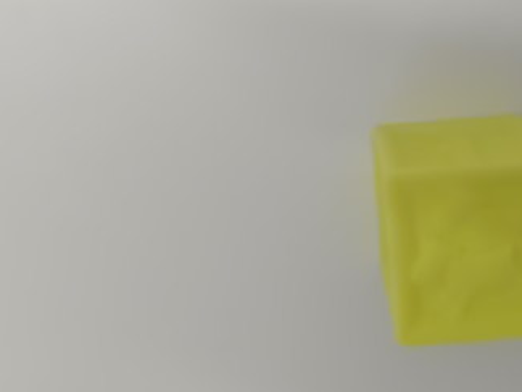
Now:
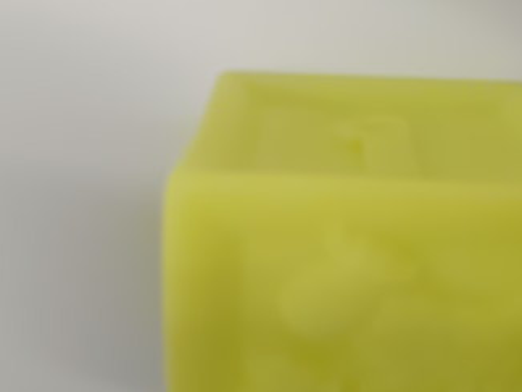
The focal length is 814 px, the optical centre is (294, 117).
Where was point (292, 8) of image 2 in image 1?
[409, 85]
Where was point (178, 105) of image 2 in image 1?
[358, 138]
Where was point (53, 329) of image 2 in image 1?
[304, 259]
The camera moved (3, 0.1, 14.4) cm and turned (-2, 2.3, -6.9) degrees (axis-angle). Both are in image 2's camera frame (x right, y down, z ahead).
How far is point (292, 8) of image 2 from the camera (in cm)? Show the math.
Match in image 1: (409, 85)
Lens distortion: small
With the camera's turn undone = (409, 85) rotated by (2, -2.3, 6.9) degrees = (381, 69)
Shift in x = 381 - 292 = 89 px
Pixels from centre = 381 - 294 = 87 px
Depth = (focal length * move right - pixels from centre * move ahead) / shift = (814 * 3 - 87 * 14.4) / 89 = (2442 - 1252.8) / 89 = 1189.2 / 89 = 13.4 cm
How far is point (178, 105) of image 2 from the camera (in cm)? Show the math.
Match in image 1: (358, 138)
Lens distortion: small
With the camera's turn undone = (358, 138) rotated by (2, -2.3, 6.9) degrees = (324, 115)
Shift in x = 324 - 178 = 146 px
Pixels from centre = 324 - 294 = 30 px
Depth = (focal length * move right - pixels from centre * move ahead) / shift = (814 * 3 - 30 * 14.4) / 146 = (2442 - 432) / 146 = 2010 / 146 = 13.8 cm
